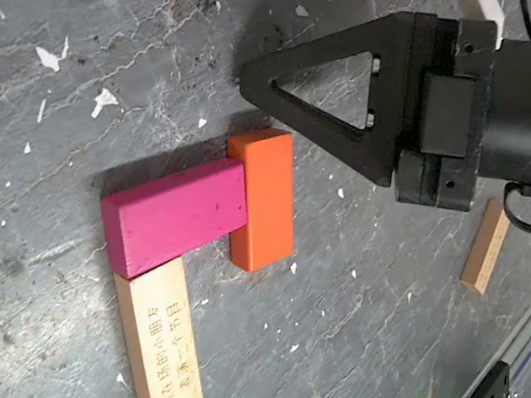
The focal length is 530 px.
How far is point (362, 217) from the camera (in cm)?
33.1
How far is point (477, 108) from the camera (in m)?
0.181
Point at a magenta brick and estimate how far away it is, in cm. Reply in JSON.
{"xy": [177, 213], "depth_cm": 21.1}
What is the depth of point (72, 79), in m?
0.186
